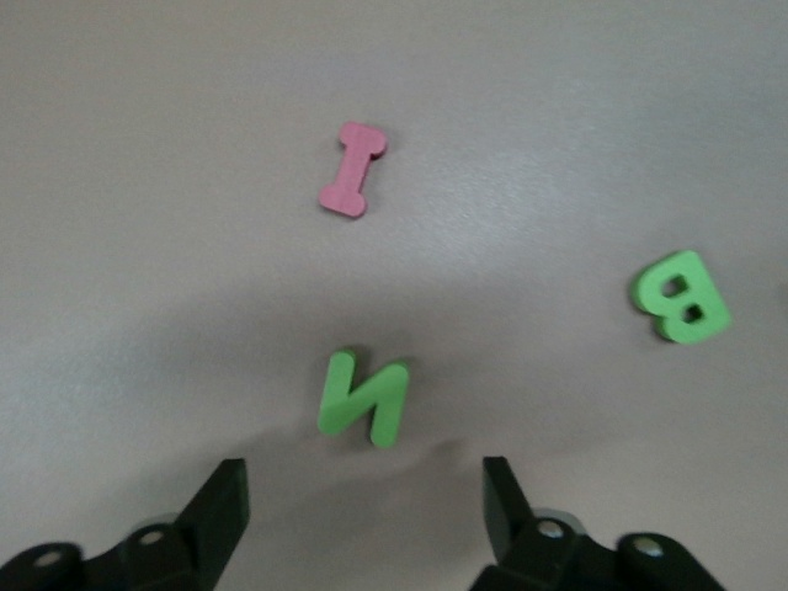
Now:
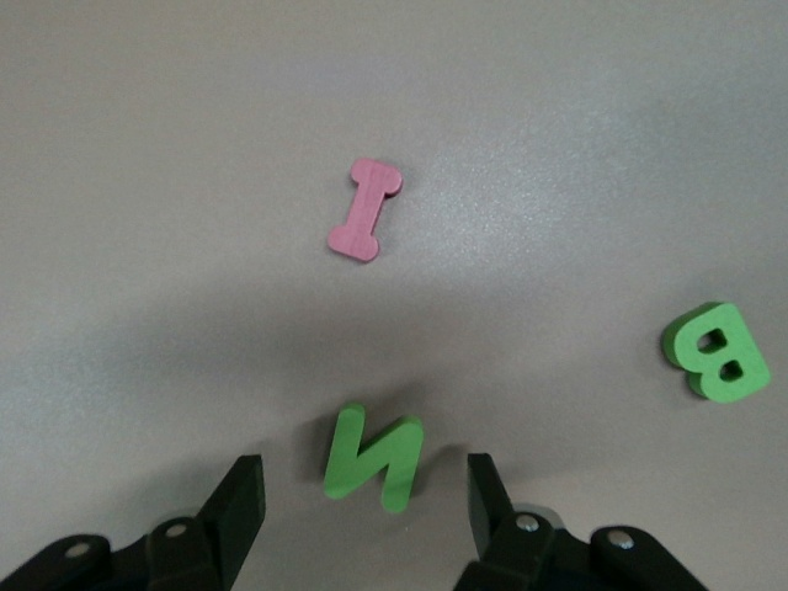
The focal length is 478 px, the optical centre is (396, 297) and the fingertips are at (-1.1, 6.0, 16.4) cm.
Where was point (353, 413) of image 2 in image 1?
[344, 355]
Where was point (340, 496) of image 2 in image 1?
[333, 434]
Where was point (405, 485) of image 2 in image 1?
[392, 422]
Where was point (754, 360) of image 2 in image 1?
[714, 303]
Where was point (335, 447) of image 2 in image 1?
[328, 386]
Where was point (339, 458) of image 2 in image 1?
[331, 397]
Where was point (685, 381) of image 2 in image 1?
[651, 324]
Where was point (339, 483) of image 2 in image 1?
[332, 420]
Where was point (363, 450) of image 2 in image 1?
[353, 389]
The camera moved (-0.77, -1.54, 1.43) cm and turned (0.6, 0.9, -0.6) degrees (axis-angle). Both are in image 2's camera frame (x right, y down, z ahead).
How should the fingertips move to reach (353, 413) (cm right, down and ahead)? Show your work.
In image 1: (344, 355)
Lens distortion: small
Without the rotation = (344, 355) rotated by (-0.6, -0.9, 0.6) degrees = (336, 360)
Disparity in y = 360 - 413 = -53 px
Pixels from centre = 360 - 297 = 63 px
Depth = (focal length * move down - pixels from centre * move ahead) / disparity = (478 * (-1.54) - 63 * 1.43) / (-53) = (-736.12 - 90.09) / (-53) = -826.21 / (-53) = 15.6 cm
Right of the camera = (x - centre x) * depth / focal length = (353 - 396) * 15.6 / 478 = -1.4 cm
Down from the camera = (y - centre y) * depth / focal length = (413 - 297) * 15.6 / 478 = 3.8 cm
From the fingertips = (right, down, depth) - fingertips = (-1.4, 3.8, 15.6) - (-1.1, 6.0, 16.4) = (-0.3, -2.2, -0.8) cm
Between the fingers? no
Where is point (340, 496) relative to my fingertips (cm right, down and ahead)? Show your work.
In image 1: (333, 434)
Lens distortion: small
Without the rotation = (333, 434) rotated by (-0.6, -0.9, 0.6) degrees = (324, 439)
Disparity in y = 439 - 496 = -57 px
Pixels from centre = 439 - 297 = 142 px
Depth = (focal length * move down - pixels from centre * move ahead) / disparity = (478 * (-1.54) - 142 * 1.43) / (-57) = (-736.12 - 203.06) / (-57) = -939.18 / (-57) = 16.5 cm
Right of the camera = (x - centre x) * depth / focal length = (340 - 396) * 16.5 / 478 = -1.9 cm
Down from the camera = (y - centre y) * depth / focal length = (496 - 297) * 16.5 / 478 = 6.9 cm
From the fingertips = (right, down, depth) - fingertips = (-1.9, 6.9, 16.5) - (-1.1, 6.0, 16.4) = (-0.8, 0.9, 0.1) cm
Between the fingers? yes
